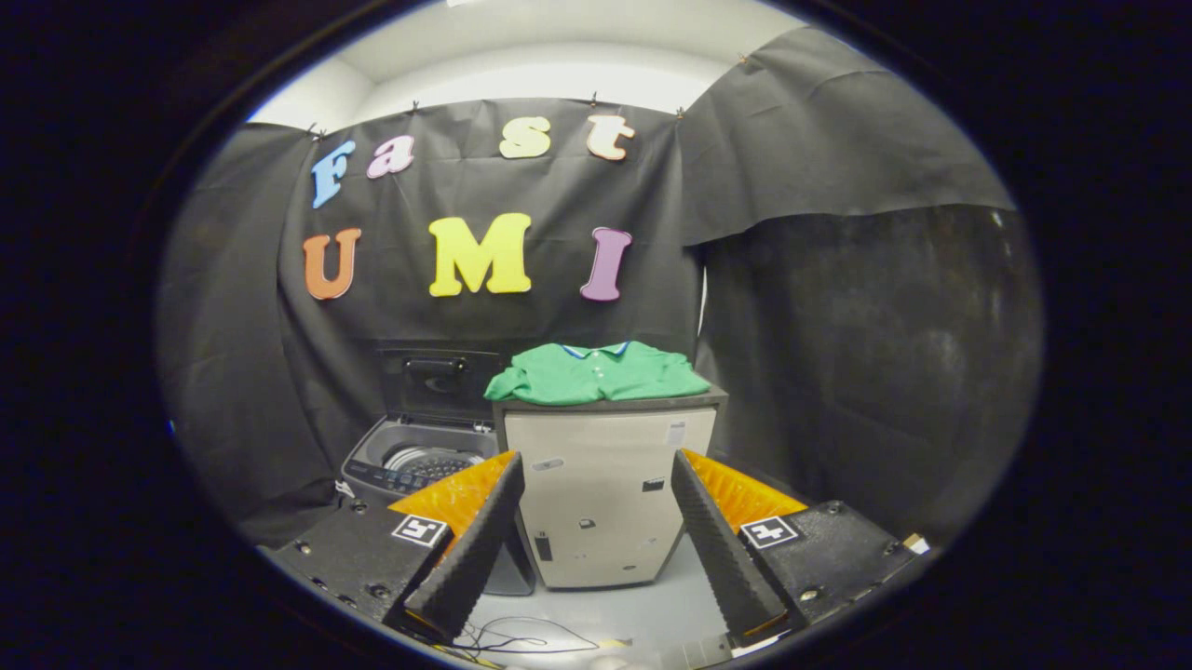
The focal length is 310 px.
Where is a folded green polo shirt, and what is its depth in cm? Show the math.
Location: (597, 375)
Edges: (493, 377), (693, 370)
Span in pixels = √((693 - 493)² + (377 - 370)²) = 200 px
Real span ≈ 35.9 cm
Distance = focal length · real span / span in pixels = 310 · 35.9 / 200 = 55.6 cm
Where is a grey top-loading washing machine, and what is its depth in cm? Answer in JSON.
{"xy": [409, 464], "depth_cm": 67.3}
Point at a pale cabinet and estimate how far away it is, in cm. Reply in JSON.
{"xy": [605, 493], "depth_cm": 49.6}
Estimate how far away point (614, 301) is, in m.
1.090
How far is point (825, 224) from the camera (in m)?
0.474
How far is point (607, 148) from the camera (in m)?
0.912
